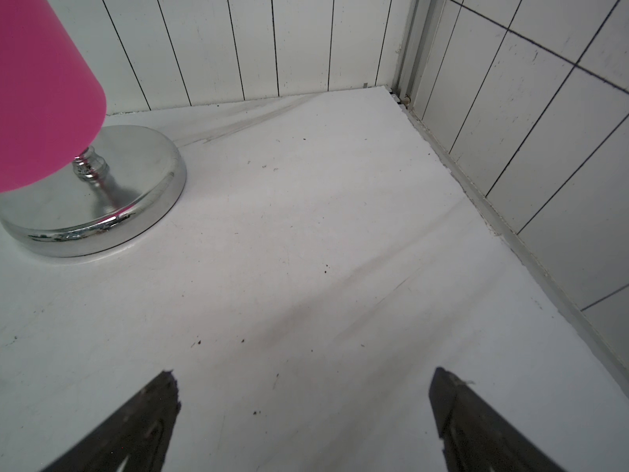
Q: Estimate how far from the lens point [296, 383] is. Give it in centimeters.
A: 15.7cm
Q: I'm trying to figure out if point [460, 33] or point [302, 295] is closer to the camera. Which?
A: Point [302, 295]
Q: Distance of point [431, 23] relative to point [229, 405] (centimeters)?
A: 45.6cm
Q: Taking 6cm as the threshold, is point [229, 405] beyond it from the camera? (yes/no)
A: Yes
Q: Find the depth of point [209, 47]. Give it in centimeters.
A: 33.8cm
